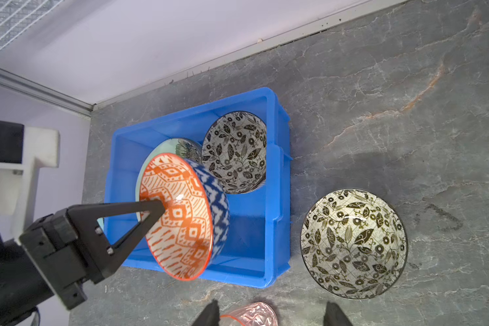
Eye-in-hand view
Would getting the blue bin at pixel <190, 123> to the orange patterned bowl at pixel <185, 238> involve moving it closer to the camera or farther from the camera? Closer.
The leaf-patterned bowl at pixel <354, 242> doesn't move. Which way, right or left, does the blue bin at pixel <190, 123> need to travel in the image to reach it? Right.
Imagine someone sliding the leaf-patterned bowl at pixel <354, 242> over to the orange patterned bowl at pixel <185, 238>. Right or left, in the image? Left.
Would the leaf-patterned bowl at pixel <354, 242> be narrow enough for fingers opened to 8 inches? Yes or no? Yes.
